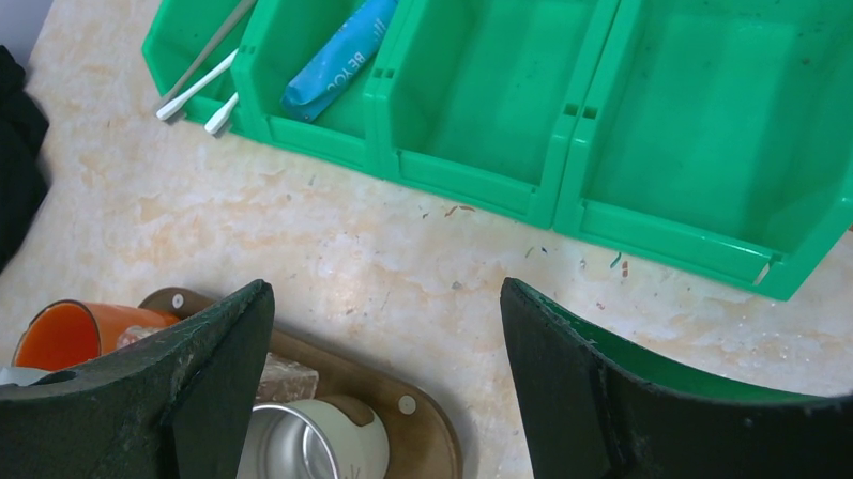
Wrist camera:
**Question:** Please estimate how far the blue toothpaste tube lies ahead of the gripper tips along its pointing axis. Tell me briefly.
**Answer:** Roughly 10.2 inches.

**Question:** How much lateral travel brings the tool tip in line with the blue toothpaste tube? Tell me briefly.
**Answer:** Approximately 1.8 inches left.

**Question:** In this image, how far are the gripper's fingertips from the metal cup? Tell me briefly.
**Answer:** 5.1 inches in a straight line.

